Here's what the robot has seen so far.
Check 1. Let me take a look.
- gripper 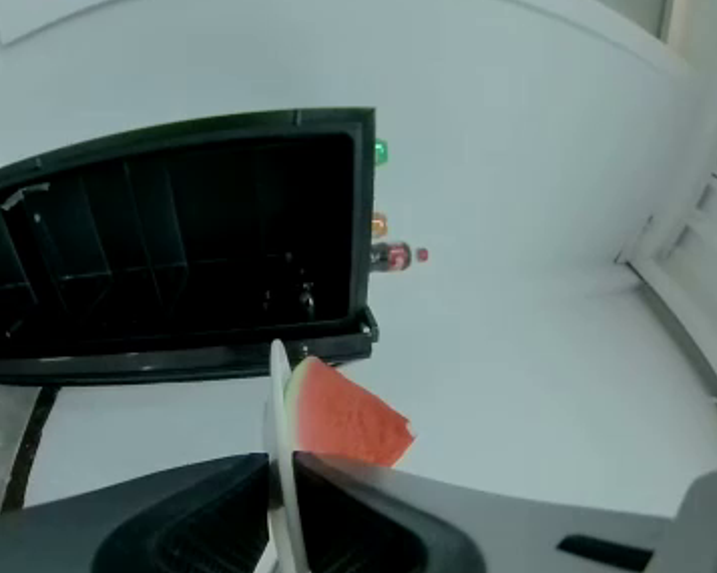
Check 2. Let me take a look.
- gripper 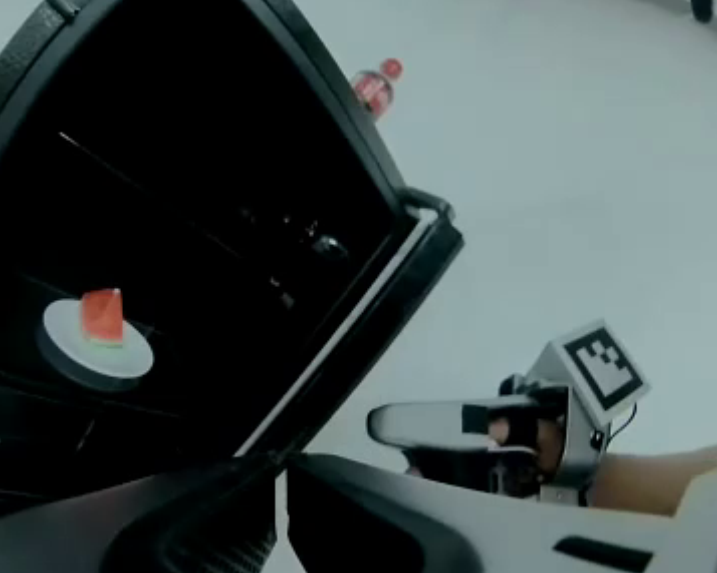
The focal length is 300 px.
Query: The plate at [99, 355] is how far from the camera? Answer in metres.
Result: 0.283
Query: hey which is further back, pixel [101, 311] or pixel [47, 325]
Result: pixel [101, 311]
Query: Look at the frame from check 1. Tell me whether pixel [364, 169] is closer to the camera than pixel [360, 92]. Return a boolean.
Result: True
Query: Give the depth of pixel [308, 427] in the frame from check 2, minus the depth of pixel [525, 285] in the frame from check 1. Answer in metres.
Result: -0.840
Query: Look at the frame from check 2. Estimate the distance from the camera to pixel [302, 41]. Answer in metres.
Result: 0.192
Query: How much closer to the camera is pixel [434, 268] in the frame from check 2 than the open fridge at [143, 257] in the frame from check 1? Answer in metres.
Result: 0.312
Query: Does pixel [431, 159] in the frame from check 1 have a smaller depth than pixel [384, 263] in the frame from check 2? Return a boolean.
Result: False
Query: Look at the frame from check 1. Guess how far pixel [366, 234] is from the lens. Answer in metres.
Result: 0.512
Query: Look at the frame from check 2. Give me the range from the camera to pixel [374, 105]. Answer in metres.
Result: 0.370
